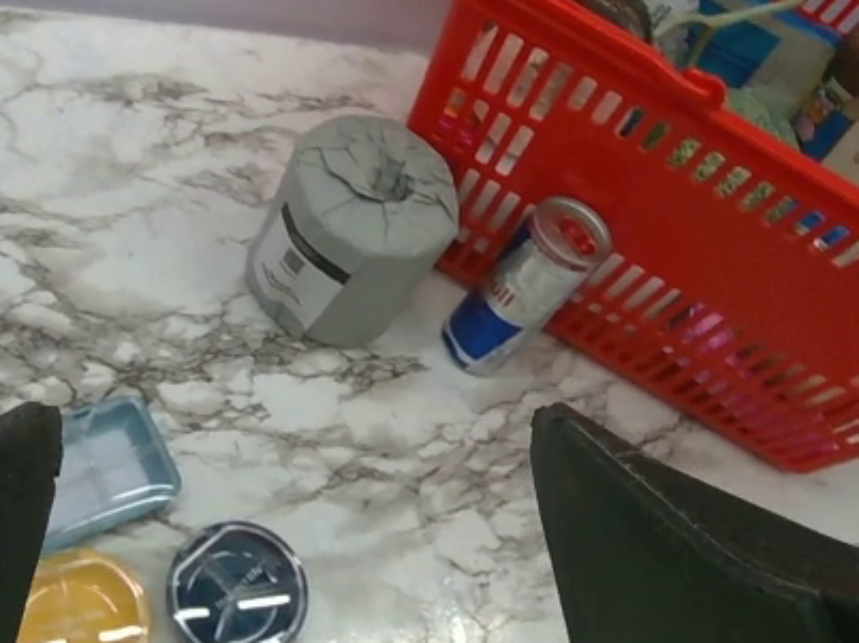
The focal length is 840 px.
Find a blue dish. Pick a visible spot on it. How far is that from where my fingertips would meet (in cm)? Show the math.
Where the fingertips would meet: pixel (292, 419), depth ≈ 14.9 cm
Blue dish: pixel (120, 475), depth ≈ 45.6 cm
Ahead = object depth − fingertip depth = 45.6 − 14.9 = 30.7 cm
Right of the fingertips ≈ -10.7 cm
Down from the fingertips ≈ 6.9 cm
Straight-line distance = √(ahead² + right² + down²) = √(30.7² + (-10.7)² + 6.9²) = 33.2 cm
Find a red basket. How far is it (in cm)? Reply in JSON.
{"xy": [823, 325], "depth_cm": 50.0}
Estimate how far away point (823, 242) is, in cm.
46.3
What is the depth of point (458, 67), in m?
0.478
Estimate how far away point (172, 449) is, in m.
0.483
